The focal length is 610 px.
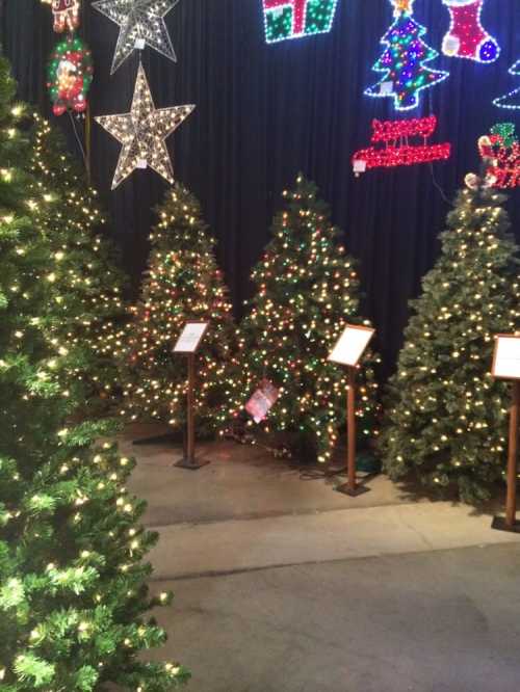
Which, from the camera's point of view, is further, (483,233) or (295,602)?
(483,233)

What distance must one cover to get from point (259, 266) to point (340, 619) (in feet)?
9.63

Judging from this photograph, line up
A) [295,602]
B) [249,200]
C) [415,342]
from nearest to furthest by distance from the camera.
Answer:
[295,602] → [415,342] → [249,200]

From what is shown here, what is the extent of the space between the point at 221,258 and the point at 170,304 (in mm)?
1382

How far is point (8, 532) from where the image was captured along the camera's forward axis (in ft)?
5.60

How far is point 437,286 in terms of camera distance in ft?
14.0

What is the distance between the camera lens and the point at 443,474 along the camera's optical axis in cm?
409

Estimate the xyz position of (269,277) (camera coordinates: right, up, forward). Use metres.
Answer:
(0.08, 0.55, 4.92)

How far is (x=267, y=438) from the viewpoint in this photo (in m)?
5.48

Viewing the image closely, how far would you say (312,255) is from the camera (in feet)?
15.8

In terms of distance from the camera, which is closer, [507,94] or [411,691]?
[411,691]

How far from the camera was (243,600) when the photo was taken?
9.76ft

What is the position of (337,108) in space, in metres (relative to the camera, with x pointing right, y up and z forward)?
(0.72, 2.22, 5.71)

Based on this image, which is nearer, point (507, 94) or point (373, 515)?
point (373, 515)

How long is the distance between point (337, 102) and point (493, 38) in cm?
141

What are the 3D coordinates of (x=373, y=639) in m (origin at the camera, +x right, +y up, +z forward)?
(0.49, -1.28, 2.65)

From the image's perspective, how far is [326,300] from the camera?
15.5 feet

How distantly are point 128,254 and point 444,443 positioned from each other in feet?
15.0

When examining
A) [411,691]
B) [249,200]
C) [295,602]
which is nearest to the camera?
[411,691]

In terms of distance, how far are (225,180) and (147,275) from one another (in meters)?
1.47

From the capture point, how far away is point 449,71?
5.08 meters

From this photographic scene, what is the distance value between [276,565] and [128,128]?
5550 millimetres

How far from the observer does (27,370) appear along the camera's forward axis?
5.56ft
